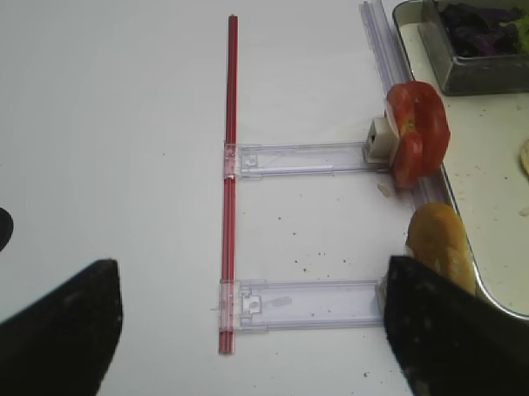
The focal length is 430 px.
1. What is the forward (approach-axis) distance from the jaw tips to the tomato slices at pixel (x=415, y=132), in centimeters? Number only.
20.5
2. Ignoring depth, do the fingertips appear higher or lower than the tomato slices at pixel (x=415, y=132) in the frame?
lower
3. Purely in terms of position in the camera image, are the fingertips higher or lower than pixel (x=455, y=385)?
higher
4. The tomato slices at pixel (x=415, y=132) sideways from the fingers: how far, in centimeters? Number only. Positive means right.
12.2
